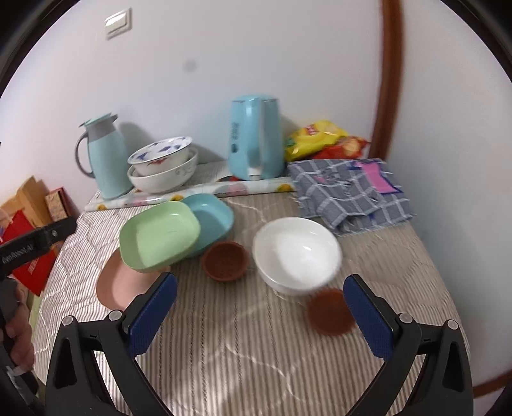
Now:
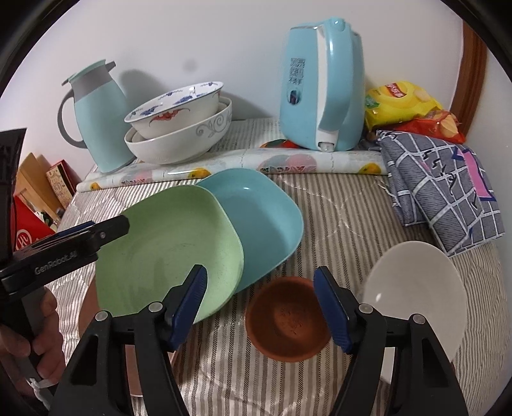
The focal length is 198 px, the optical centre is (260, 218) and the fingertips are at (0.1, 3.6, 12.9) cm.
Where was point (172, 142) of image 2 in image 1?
[160, 179]
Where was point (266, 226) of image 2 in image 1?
[215, 224]
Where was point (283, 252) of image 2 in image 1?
[222, 233]
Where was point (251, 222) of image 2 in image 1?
[206, 223]
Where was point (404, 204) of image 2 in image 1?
[303, 205]
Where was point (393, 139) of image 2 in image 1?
[296, 166]
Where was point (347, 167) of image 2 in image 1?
[267, 188]
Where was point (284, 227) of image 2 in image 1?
[224, 222]
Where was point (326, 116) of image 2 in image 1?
[249, 159]
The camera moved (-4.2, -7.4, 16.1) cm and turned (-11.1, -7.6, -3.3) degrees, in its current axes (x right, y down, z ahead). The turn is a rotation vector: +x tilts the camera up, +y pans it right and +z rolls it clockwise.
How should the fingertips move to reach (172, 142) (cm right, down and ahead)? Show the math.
Match in image 1: (160, 179)
Lens distortion: too large to triangulate
Depth by eye ≈ 23.1 cm
Right of the camera ≈ -11.7 cm
Down from the camera ≈ -10.1 cm
From the fingertips = (right, down, depth) - fingertips = (-11.7, -10.1, 23.1) - (0.1, 3.6, 12.9) = (-11.8, -13.7, 10.2) cm
If I closed now, would that point be between the fingertips? no
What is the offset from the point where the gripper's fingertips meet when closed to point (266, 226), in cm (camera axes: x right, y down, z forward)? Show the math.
Match in image 1: (215, 224)
Lens distortion: small
Corrected for the turn = (215, 224) rotated by (11.1, 7.6, 3.3) degrees = (242, 184)
Parallax in y = 184 - 226 = -42 px
Pixels from centre = 184 - 218 = -34 px
Depth = (focal length × move down - pixels from centre × move ahead) / parallax = (198 × (-7.4) - (-34) × 16.1) / (-42) = (-1465.2 - (-547.4)) / (-42) = -917.8 / (-42) = 21.9 cm
Right of the camera = (x - centre x) × depth / focal length = (266 - 260) × 21.9 / 198 = 0.7 cm
Down from the camera = (y - centre y) × depth / focal length = (226 - 218) × 21.9 / 198 = 0.9 cm
From the fingertips = (right, down, depth) - fingertips = (0.7, 0.9, 21.9) - (0.1, 3.6, 12.9) = (0.6, -2.7, 9.0) cm
If I closed now, would that point be between the fingertips? no
